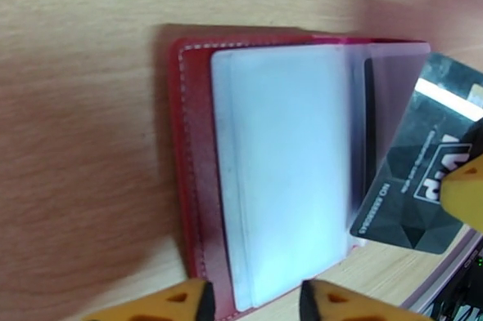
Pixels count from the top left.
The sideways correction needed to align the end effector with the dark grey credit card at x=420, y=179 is 2.7 in right.
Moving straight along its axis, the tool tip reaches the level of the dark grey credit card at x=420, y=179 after 1.8 in.
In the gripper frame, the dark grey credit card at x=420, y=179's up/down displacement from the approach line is 0.2 in up.
